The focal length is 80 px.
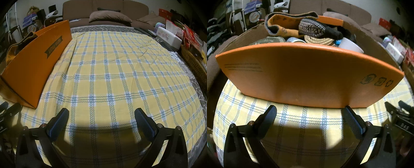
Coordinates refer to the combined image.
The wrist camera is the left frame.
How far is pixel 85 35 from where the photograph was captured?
29.9 cm

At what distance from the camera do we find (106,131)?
0.092 metres

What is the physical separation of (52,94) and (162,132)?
0.511 ft

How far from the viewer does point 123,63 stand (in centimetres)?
17.4

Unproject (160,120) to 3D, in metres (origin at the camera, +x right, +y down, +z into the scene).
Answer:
(0.095, 0.056, 0.093)

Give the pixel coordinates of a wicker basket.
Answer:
[195,64]

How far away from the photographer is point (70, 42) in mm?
247

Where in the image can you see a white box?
(168,37)

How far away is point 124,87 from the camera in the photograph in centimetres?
13.4

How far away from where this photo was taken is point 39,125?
0.287ft

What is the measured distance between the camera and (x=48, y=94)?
0.115 meters

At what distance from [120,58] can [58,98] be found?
16.4cm

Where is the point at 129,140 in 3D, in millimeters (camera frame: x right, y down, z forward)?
(36, 71, 82)

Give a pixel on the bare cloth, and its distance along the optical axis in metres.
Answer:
(116, 72), 0.156 metres

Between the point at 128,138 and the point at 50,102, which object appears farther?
the point at 50,102

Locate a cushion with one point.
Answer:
[110,17]

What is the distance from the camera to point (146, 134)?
2.54 inches

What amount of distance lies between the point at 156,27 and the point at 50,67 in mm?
755

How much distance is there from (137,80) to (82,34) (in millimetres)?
335

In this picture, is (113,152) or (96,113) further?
(96,113)

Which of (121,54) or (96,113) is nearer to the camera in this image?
(96,113)
